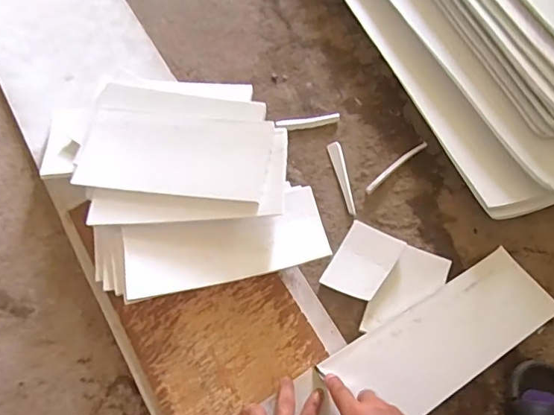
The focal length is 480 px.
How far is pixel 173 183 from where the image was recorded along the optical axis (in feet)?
2.298

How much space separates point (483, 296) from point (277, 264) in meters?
0.308

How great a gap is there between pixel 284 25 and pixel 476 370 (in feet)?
2.375

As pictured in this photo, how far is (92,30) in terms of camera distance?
38.49 inches

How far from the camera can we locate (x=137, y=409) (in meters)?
0.679

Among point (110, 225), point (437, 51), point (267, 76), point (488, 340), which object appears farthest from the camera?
point (267, 76)

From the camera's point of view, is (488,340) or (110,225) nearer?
(488,340)

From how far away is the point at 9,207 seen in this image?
2.706ft

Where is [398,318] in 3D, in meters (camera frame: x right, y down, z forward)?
(0.175, 0.160, 0.676)

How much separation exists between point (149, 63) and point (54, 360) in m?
0.533

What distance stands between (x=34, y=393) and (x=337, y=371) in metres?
0.411

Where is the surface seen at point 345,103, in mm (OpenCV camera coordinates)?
(127, -191, 875)

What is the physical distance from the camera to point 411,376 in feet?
2.116

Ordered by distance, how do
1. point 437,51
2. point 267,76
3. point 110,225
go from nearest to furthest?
point 110,225, point 437,51, point 267,76

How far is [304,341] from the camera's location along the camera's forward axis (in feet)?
2.232

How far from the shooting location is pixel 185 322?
705 millimetres

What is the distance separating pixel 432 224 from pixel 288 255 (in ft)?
0.841

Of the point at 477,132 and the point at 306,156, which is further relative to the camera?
the point at 306,156

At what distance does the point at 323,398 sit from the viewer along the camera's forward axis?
2.039 ft

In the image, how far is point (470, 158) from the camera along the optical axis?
745 mm

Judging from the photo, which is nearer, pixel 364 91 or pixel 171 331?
pixel 171 331

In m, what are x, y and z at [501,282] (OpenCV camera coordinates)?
(0.337, 0.113, 0.689)

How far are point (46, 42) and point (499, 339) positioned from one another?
0.949 m
